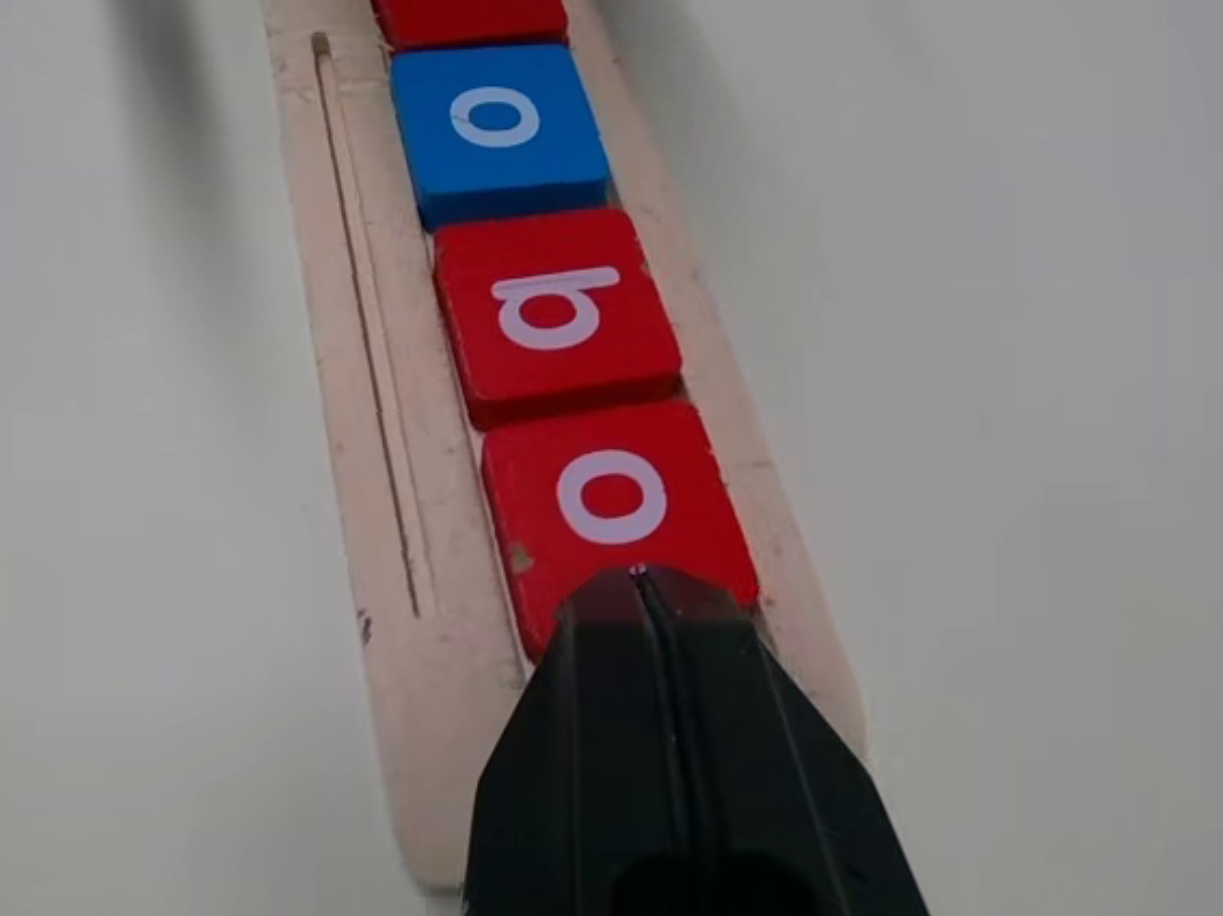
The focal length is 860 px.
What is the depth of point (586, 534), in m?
0.115
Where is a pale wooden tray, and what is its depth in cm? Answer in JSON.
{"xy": [446, 668], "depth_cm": 11.0}
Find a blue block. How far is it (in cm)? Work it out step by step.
Pixel: (500, 128)
Endpoints: (406, 142), (592, 117)
Apparent span = sqrt((592 - 406)^2 + (142 - 117)^2) = 188 px
True span: about 3.2 cm
Depth = focal length * true span / apparent span = 860 * 3.2 / 188 = 14.6 cm
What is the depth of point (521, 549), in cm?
11.3
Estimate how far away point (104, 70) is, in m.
0.149
